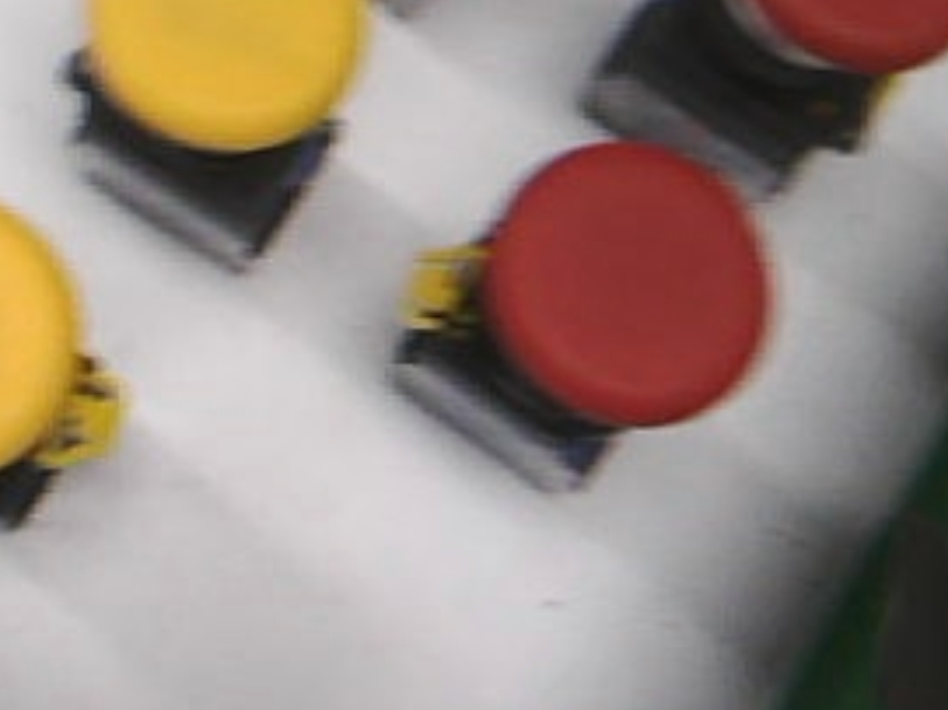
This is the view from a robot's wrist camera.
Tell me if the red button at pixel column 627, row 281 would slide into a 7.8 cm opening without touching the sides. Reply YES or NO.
YES.
